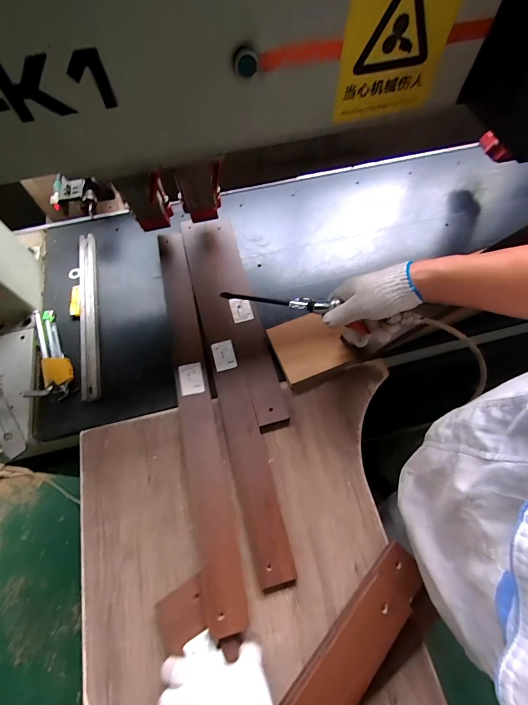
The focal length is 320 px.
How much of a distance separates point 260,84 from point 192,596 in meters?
0.706

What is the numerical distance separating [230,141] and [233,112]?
4.8 centimetres

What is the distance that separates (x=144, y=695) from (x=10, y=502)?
3.816 feet

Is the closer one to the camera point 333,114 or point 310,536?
point 333,114

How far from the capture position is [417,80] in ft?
1.450

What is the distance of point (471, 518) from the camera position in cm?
28.8

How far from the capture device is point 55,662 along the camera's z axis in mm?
1073

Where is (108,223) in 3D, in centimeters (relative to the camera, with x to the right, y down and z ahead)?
(-39.1, -32.3, 80.4)

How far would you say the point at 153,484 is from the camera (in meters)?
0.548

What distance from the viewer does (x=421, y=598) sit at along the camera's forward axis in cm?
44.4

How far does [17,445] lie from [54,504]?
0.894 meters

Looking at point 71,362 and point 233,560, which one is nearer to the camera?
point 233,560

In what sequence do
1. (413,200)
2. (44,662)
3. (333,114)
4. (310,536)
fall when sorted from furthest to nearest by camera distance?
(44,662)
(413,200)
(310,536)
(333,114)

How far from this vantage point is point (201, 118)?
18.43 inches

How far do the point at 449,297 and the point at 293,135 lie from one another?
1.109ft

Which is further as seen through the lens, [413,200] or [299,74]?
[413,200]

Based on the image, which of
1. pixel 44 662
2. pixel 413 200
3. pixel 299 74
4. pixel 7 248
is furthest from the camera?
pixel 44 662

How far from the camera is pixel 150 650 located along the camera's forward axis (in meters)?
0.452

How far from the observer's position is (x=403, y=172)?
81.1cm

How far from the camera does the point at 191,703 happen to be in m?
0.371

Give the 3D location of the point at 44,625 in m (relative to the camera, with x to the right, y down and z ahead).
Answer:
(-0.762, 0.945, 1.110)

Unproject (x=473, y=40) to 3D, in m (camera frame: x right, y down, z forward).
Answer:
(0.268, -0.399, 0.409)

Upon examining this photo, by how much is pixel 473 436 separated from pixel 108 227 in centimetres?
86.2
